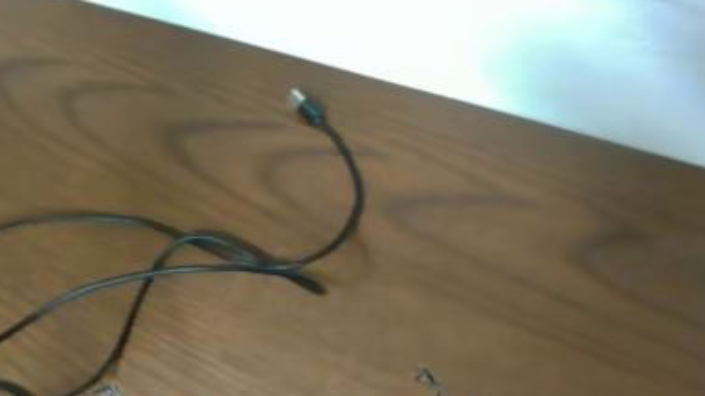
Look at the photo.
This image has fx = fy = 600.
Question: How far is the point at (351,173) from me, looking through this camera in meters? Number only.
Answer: 0.479

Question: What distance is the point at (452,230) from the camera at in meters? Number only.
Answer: 0.459

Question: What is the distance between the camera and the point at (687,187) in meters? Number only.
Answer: 0.465

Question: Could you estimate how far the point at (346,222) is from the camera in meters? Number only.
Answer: 0.463

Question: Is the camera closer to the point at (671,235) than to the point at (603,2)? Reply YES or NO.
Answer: NO

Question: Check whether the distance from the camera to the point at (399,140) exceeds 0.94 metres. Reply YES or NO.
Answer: NO

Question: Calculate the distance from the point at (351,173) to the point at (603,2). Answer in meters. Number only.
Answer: 0.201

